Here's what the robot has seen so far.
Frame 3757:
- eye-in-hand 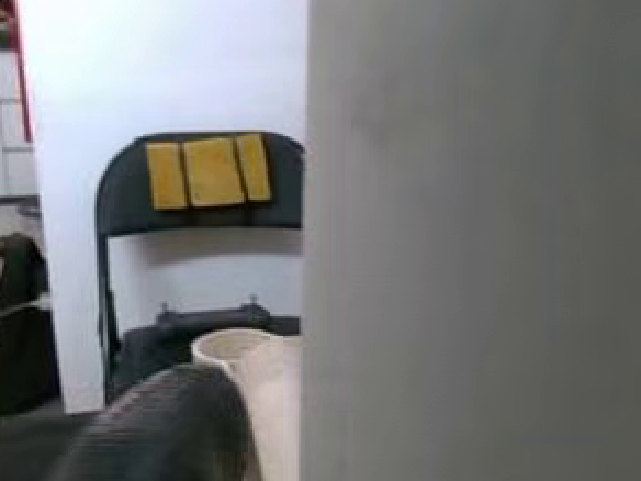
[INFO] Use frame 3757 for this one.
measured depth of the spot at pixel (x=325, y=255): 58 millimetres
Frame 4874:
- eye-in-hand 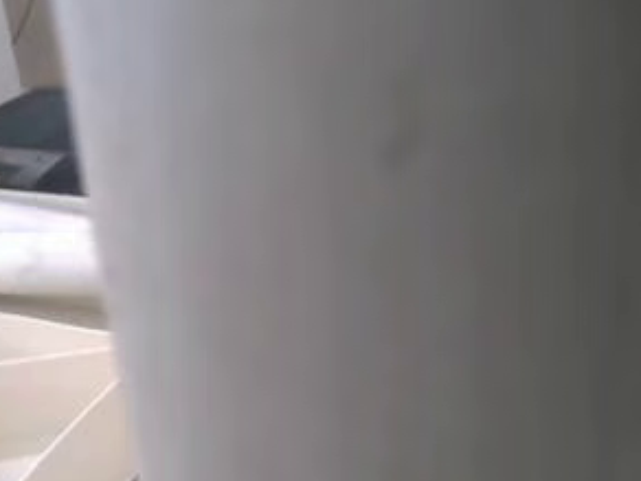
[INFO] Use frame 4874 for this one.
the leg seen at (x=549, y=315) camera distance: 43 millimetres
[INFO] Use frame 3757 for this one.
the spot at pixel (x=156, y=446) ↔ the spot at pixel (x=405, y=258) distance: 33 millimetres
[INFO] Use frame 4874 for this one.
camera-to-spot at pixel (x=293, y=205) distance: 45 millimetres
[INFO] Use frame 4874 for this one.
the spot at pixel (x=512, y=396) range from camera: 45 millimetres
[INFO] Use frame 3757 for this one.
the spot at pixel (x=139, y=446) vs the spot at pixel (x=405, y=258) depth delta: 21 millimetres
